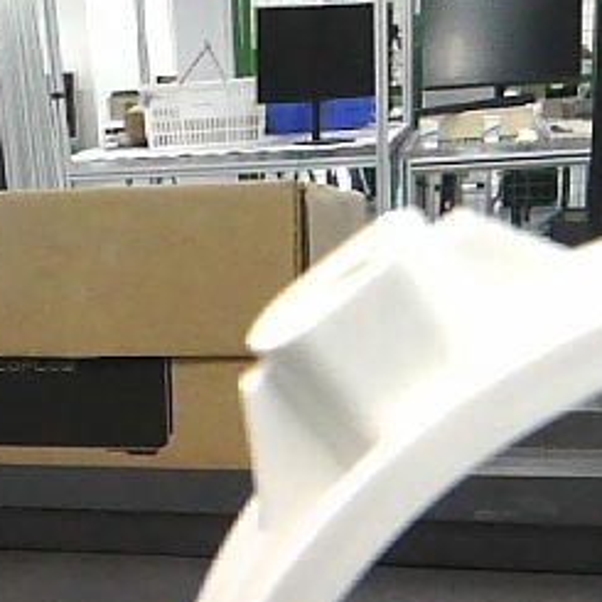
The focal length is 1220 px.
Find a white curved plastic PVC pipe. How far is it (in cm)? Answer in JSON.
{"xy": [431, 342], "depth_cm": 9.0}
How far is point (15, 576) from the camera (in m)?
0.973
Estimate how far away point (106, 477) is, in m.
0.983
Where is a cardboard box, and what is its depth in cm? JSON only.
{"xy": [38, 288], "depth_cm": 98.5}
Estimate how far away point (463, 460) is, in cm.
8.8
